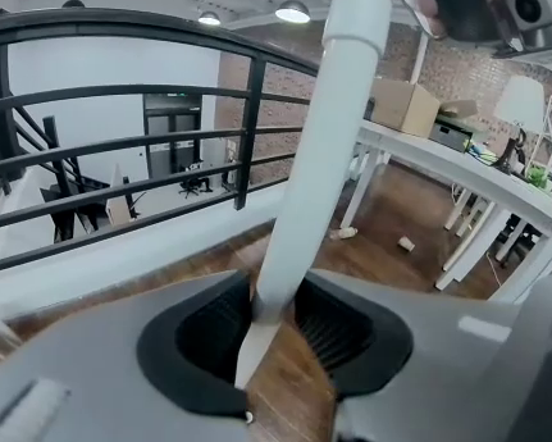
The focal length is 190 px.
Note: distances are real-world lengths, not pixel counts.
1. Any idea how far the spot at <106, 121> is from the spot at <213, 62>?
Best guess: 3.53 metres.
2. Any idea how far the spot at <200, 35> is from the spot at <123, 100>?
Best guess: 5.07 metres.
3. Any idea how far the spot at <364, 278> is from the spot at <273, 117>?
Best guess: 4.31 metres.
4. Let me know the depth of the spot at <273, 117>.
Depth: 4.23 metres.
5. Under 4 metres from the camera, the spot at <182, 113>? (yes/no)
No
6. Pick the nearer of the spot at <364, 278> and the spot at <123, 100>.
It's the spot at <364, 278>.
